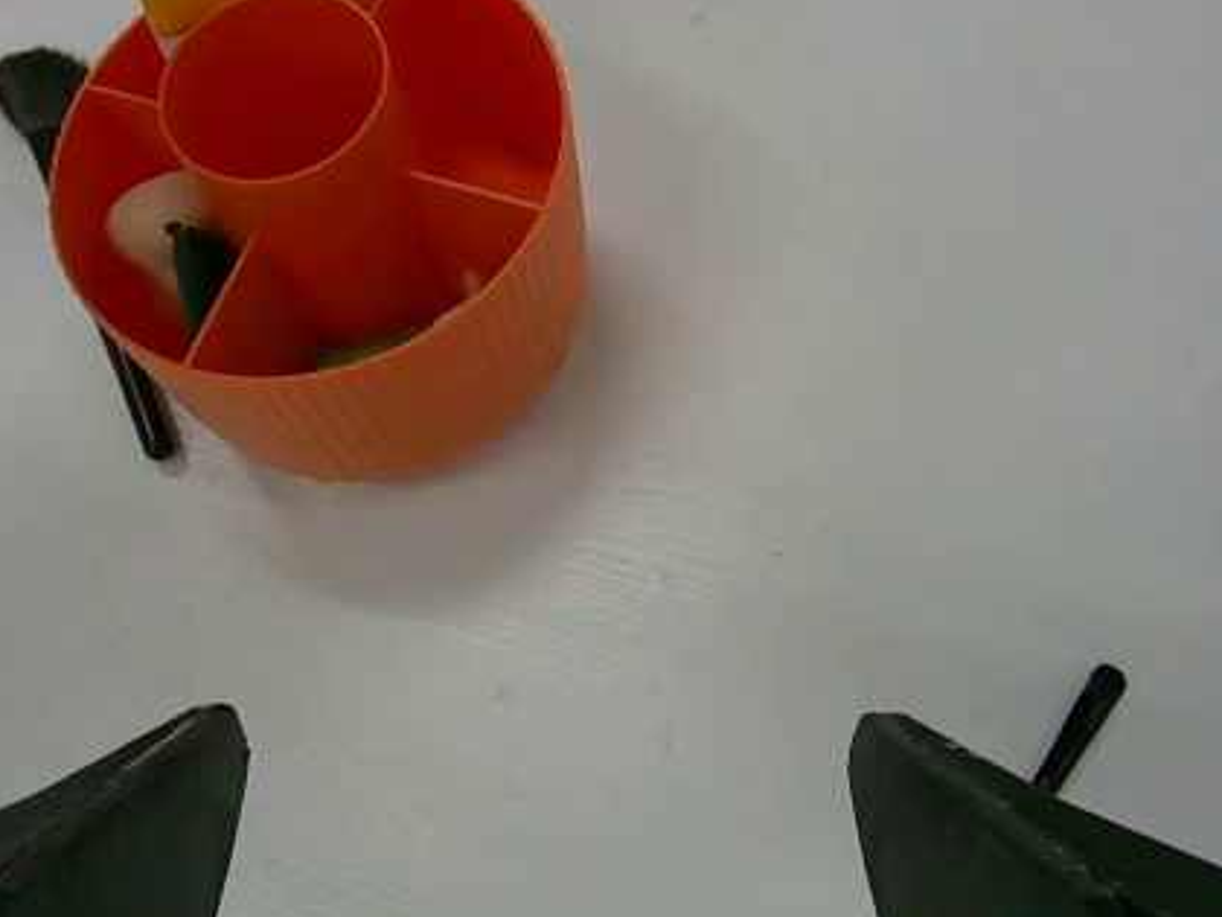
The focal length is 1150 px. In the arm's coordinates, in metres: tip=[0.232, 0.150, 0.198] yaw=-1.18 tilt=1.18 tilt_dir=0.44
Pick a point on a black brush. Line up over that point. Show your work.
Black brush: pixel (36, 85)
Spot straight below the gripper: (630, 858)
Gap right in the picture ≈ -0.221 m
Gap up in the picture ≈ 0.290 m
Picture right, in the arm's axes = (cos(yaw), sin(yaw)) = (cos(-1.18), sin(-1.18)) = (0.381, -0.925)
Picture up, in the arm's axes = (-sin(yaw), cos(yaw)) = (0.925, 0.381)
Move = gap right · picture right + gap up · picture up = -0.221 · (0.381, -0.925) + 0.290 · (0.925, 0.381) = (0.184, 0.315) m
Goal = tip + move = (0.232, 0.150) + (0.184, 0.315) = (0.416, 0.465) m
Length of the move = √(0.184² + 0.315²) = 0.365 m
Lined up before moving (within 0.02 m)? 0.365 ≥ 0.02, so no
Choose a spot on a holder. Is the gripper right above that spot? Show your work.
Holder: pixel (385, 149)
Spot straight below the gripper: (630, 858)
Gap right in the picture ≈ -0.052 m
Gap up in the picture ≈ 0.168 m
Picture right, in the arm's axes = (cos(yaw), sin(yaw)) = (cos(-1.18), sin(-1.18)) = (0.381, -0.925)
Picture up, in the arm's axes = (-sin(yaw), cos(yaw)) = (0.925, 0.381)
Move = gap right · picture right + gap up · picture up = -0.052 · (0.381, -0.925) + 0.168 · (0.925, 0.381) = (0.136, 0.112) m
Goal = tip + move = (0.232, 0.150) + (0.136, 0.112) = (0.368, 0.262) m
Length of the move = √(0.136² + 0.112²) = 0.176 m
Lined up (within 0.02 m)? 0.176 ≥ 0.02, so no
